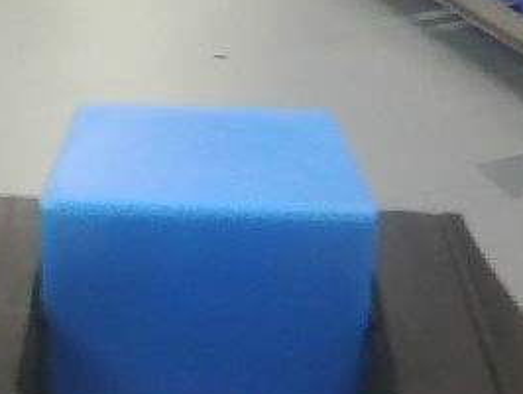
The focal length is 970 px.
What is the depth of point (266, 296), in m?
0.101
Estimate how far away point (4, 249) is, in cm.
10.7
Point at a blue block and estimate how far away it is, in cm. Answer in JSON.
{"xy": [209, 235], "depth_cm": 9.8}
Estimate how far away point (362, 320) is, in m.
0.101
